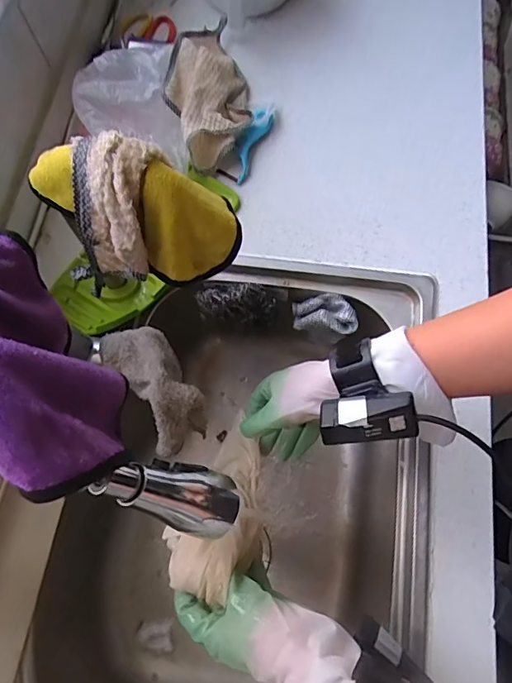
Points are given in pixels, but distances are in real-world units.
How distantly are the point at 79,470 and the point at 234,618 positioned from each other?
0.198 metres

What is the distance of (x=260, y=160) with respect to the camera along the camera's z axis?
636 millimetres

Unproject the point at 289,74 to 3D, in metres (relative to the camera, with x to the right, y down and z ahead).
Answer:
(0.050, -0.402, 0.695)

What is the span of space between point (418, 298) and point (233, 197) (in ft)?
0.883

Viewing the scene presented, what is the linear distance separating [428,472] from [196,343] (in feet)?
1.222

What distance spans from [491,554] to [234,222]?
40.5 cm

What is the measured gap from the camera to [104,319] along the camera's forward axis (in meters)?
0.541

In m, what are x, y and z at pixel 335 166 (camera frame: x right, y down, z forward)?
(0.110, -0.240, 0.636)

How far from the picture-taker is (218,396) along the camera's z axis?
2.366ft

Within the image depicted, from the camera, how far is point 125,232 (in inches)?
13.36

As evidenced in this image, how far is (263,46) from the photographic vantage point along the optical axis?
2.248 ft

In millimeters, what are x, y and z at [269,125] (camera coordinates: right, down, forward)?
(19, -296, 634)

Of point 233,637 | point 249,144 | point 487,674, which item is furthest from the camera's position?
point 249,144

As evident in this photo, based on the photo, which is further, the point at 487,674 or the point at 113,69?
the point at 113,69

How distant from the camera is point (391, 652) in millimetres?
355

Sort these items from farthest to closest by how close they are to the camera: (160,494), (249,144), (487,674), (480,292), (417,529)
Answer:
(249,144), (480,292), (417,529), (487,674), (160,494)

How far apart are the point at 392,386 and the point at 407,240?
0.972 ft

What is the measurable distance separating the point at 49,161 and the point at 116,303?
8.80 inches

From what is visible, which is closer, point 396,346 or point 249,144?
point 396,346

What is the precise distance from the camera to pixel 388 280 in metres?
0.568

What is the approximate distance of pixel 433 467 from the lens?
1.614ft

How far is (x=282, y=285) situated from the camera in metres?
0.586

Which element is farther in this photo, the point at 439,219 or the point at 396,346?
the point at 439,219
